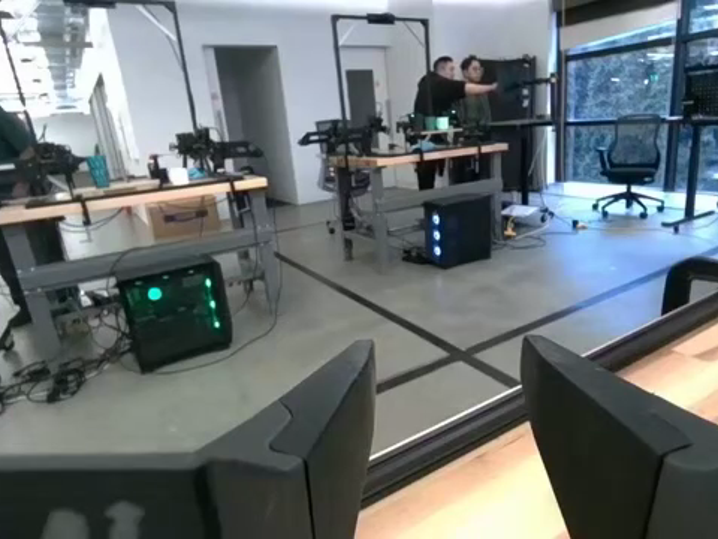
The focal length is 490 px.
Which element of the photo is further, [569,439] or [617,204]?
[617,204]

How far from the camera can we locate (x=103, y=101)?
15.742 ft

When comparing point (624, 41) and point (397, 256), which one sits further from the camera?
point (624, 41)

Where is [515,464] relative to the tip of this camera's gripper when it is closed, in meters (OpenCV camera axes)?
(0.099, 0.129, 0.249)

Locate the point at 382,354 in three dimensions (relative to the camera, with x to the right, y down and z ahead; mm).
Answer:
(119, 417, 2386)

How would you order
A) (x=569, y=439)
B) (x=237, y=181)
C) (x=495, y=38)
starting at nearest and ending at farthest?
(x=569, y=439) → (x=237, y=181) → (x=495, y=38)

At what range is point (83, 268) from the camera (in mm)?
2442

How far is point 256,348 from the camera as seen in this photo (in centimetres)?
264.4

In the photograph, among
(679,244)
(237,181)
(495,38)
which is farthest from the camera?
(495,38)

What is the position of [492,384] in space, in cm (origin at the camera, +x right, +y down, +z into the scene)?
(56.5, 48.2, 199.1)

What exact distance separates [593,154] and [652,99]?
819 millimetres

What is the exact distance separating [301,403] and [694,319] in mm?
611

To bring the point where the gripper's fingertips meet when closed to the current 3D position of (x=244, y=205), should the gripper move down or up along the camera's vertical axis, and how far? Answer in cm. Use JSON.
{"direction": "up", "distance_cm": 40.8}

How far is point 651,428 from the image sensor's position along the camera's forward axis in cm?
6.0

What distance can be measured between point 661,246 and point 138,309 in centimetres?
355.2

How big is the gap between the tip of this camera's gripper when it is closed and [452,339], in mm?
2390

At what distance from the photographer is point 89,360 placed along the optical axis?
2.675 m

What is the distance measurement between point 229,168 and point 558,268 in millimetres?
2296

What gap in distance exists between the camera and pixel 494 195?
3611 millimetres

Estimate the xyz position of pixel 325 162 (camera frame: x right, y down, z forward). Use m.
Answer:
(-0.262, -0.861, 3.959)

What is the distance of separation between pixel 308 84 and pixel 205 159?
314.8 centimetres

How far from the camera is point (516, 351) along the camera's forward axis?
2.224 meters

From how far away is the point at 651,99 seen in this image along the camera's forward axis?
15.002 ft

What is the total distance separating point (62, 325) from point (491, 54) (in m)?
4.780

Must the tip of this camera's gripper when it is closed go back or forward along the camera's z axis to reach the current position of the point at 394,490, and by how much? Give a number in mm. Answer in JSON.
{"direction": "forward", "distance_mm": 239}

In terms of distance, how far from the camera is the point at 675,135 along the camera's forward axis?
178.49 inches

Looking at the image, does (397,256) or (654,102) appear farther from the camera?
(654,102)
